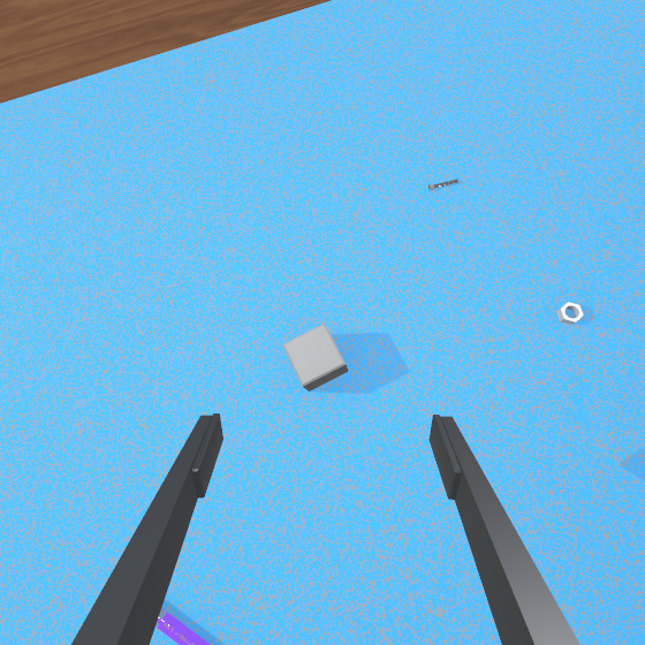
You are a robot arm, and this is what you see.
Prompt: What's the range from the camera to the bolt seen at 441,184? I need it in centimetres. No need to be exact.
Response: About 31 cm

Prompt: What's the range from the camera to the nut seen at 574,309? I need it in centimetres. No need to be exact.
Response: About 27 cm

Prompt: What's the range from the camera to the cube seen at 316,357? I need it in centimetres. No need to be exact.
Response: About 25 cm

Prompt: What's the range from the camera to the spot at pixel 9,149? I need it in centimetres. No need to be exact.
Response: About 38 cm

